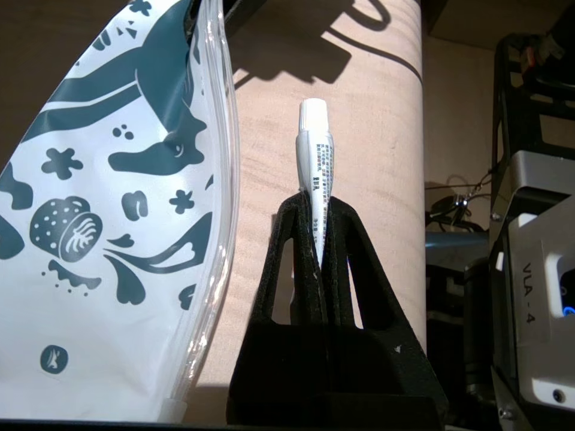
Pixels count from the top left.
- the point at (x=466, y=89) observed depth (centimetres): 134
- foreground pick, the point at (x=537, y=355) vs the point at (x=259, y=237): point at (x=259, y=237)
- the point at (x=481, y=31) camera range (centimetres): 134
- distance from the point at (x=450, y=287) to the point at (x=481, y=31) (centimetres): 100
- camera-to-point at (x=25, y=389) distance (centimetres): 15
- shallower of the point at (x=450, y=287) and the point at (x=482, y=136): point at (x=450, y=287)
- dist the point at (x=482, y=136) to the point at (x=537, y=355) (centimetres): 105
